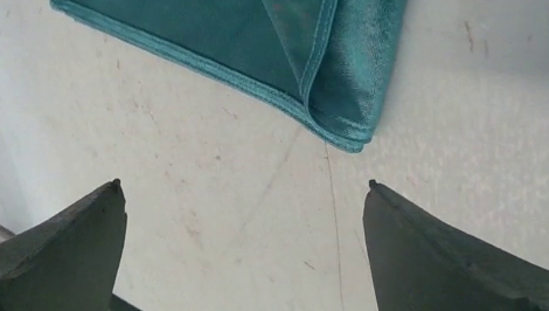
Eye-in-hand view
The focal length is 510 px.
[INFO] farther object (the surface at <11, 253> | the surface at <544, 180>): surface at <544, 180>
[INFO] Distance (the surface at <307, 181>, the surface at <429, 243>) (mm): 143
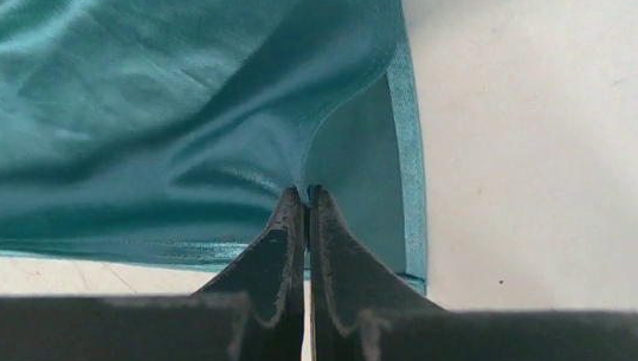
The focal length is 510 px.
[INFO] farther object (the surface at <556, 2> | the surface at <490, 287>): surface at <490, 287>
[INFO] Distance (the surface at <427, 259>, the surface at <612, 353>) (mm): 179
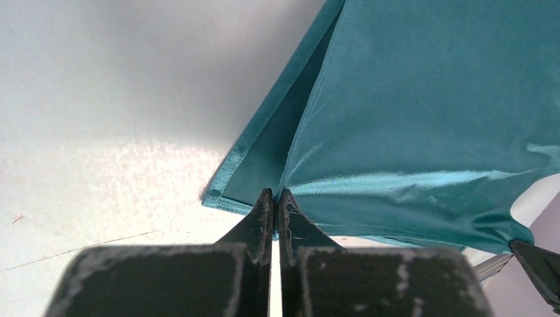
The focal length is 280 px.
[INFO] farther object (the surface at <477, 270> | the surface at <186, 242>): surface at <477, 270>
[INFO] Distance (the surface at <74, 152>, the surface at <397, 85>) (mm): 177
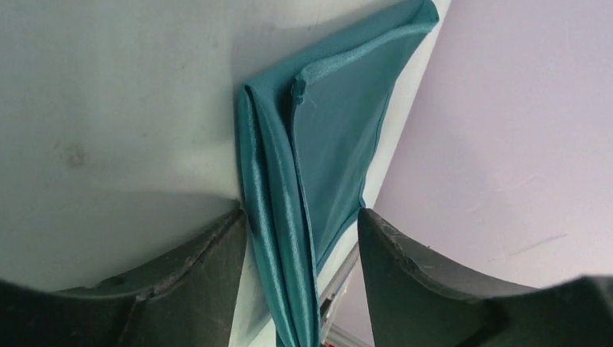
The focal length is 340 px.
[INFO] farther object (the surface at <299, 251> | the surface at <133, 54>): surface at <299, 251>
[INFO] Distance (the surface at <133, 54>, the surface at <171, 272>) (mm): 49
